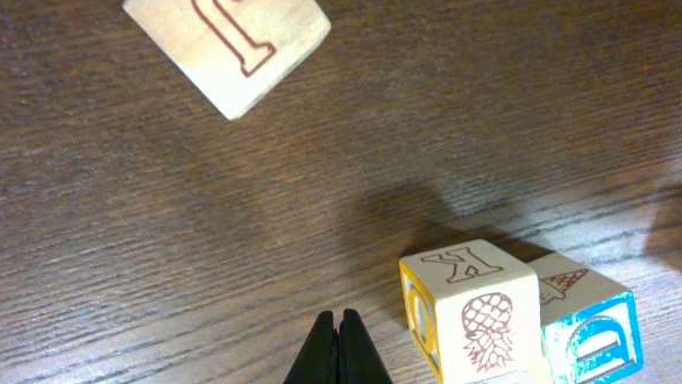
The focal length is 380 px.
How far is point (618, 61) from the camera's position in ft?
0.414

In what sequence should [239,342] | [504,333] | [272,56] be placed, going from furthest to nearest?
[239,342] → [504,333] → [272,56]

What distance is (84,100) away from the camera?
103mm

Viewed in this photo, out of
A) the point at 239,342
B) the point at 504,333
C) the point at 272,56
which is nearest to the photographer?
the point at 272,56

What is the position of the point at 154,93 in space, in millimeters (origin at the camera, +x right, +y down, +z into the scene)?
(-52, -27, 105)

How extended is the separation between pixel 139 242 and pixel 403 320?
90 millimetres

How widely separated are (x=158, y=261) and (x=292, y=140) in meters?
0.055

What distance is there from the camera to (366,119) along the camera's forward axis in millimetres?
116

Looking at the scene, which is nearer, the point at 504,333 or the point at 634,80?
the point at 504,333

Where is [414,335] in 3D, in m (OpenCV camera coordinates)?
(0.024, 0.047, 0.124)

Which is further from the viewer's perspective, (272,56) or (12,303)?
(12,303)

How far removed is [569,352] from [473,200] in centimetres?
5.3

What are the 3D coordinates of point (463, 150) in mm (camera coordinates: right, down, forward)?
(40, -14, 124)

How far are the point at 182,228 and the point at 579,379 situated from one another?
5.05 inches

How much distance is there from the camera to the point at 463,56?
0.385ft

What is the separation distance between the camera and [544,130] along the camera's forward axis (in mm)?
127

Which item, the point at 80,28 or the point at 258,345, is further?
the point at 258,345

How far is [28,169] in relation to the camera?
0.341 feet

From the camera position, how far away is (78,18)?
0.099 metres

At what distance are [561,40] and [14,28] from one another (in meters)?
0.157

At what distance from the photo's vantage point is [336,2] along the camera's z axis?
0.108 m

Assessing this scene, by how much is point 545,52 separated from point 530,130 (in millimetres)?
25

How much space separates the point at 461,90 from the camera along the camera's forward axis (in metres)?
0.120
